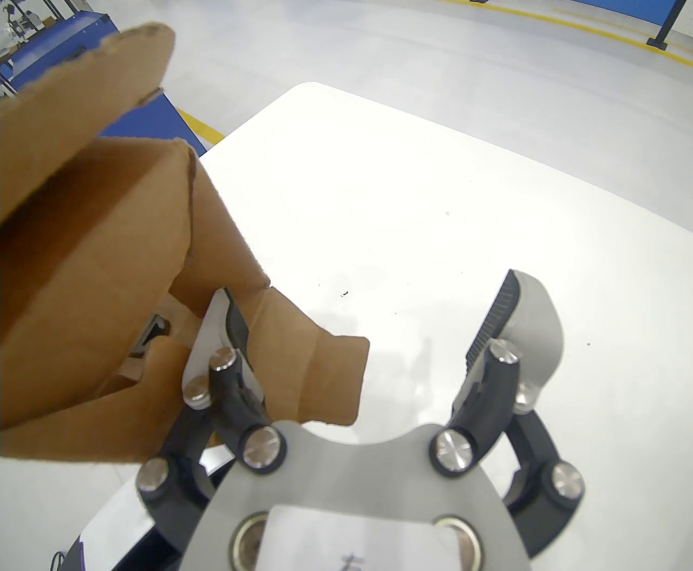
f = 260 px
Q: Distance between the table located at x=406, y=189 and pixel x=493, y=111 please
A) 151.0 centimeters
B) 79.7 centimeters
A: A)
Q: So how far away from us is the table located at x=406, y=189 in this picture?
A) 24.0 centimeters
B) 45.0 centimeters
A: B)
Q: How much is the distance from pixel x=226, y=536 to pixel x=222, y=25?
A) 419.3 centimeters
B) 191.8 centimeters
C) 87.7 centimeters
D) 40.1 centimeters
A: A)
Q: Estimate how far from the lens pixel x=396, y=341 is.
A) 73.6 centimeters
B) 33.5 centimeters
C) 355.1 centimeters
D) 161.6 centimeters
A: B)
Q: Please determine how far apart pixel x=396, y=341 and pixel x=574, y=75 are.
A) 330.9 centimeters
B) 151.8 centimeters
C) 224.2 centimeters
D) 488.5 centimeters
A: C)
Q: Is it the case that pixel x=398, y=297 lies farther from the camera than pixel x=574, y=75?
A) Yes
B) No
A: B)
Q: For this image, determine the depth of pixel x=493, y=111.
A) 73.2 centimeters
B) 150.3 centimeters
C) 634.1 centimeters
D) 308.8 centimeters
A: B)
